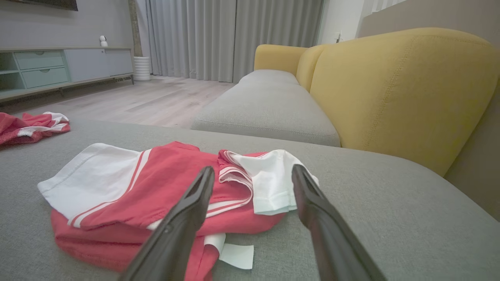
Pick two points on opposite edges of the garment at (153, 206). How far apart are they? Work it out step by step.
Actual size ≈ 28.9 cm
Opposite edges: (41, 192), (276, 223)
Size in the image = √((276 − 41)² + (223 − 192)²) = 237 px
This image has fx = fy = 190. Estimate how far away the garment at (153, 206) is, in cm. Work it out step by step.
Depth = focal length × actual size ÷ size in the image = 190 × 28.9 ÷ 237 = 23.2 cm
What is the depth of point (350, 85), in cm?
73.2
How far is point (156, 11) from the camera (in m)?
3.360
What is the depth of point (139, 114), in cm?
171.3
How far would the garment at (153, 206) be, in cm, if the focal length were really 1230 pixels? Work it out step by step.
Depth = focal length × actual size ÷ size in the image = 1230 × 28.9 ÷ 237 = 150.0 cm
